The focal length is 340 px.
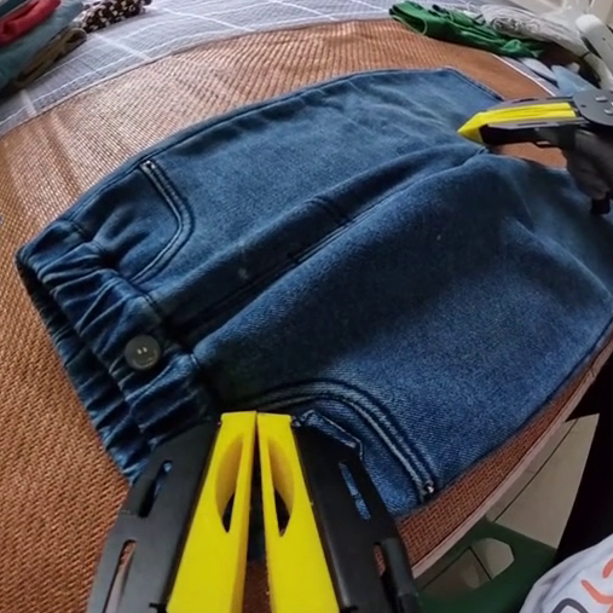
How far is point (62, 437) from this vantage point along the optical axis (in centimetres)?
21.2

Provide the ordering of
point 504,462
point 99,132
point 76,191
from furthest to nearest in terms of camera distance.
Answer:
point 99,132, point 76,191, point 504,462

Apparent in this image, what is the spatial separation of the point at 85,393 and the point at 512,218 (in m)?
0.43

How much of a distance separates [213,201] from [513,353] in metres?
0.31

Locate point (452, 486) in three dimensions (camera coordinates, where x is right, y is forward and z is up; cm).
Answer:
(12.7, 24.2, -13.9)

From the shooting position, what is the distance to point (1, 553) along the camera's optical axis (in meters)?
0.15

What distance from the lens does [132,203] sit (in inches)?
12.23

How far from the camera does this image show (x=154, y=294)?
0.773ft

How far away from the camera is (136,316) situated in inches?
8.90

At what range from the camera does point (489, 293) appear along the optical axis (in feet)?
1.00

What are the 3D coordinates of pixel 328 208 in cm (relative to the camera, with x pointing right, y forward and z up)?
(2.0, 30.3, 8.6)

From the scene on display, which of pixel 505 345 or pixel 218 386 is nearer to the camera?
pixel 218 386

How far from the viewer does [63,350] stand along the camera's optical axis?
0.722ft

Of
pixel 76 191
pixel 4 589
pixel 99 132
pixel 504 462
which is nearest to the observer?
pixel 4 589

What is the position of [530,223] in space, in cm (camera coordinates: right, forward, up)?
(24.7, 34.4, 10.8)

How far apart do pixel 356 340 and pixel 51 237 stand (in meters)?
0.27

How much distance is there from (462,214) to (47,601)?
48.6cm

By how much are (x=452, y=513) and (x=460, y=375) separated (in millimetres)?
114

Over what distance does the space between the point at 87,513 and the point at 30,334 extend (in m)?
0.18

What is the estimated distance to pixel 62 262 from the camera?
0.787 feet

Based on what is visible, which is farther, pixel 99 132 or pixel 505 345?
pixel 99 132

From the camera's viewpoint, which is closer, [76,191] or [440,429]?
[440,429]

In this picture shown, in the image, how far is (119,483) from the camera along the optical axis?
0.20 meters
